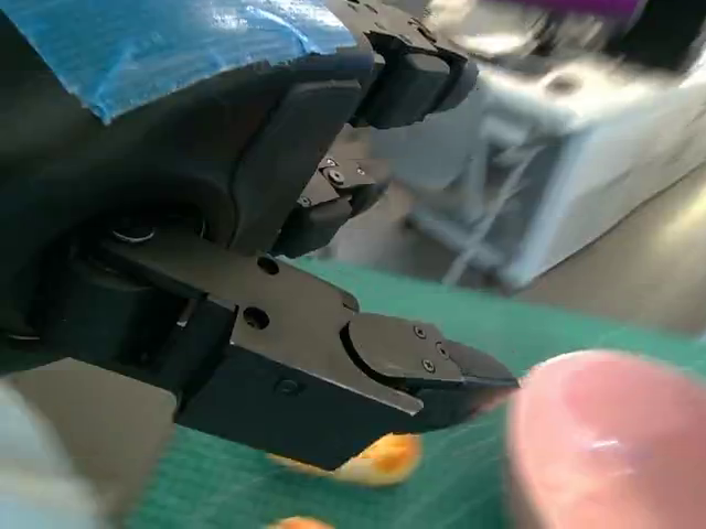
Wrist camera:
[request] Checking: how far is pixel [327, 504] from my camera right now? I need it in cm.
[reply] 30.6cm
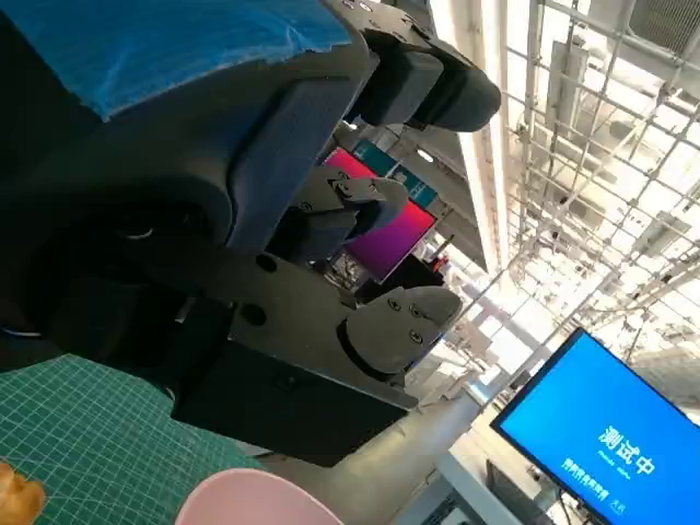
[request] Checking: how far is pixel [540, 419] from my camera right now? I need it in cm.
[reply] 103.0cm
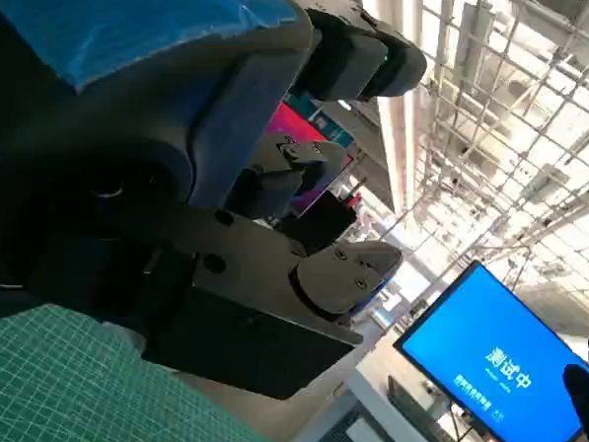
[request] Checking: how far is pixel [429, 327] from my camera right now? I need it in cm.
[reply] 104.0cm
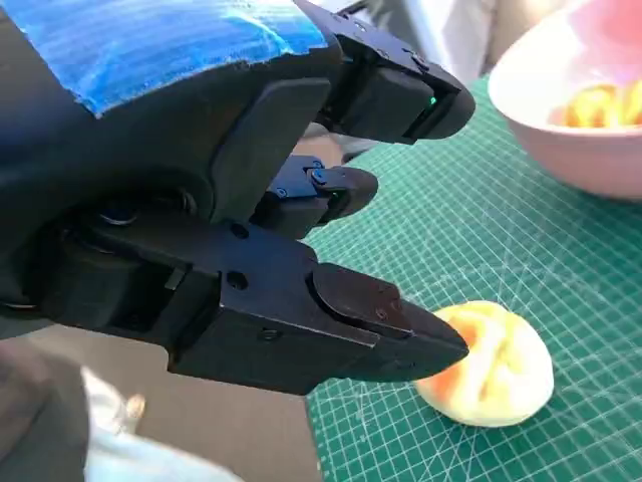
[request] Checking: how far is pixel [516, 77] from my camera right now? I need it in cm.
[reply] 30.9cm
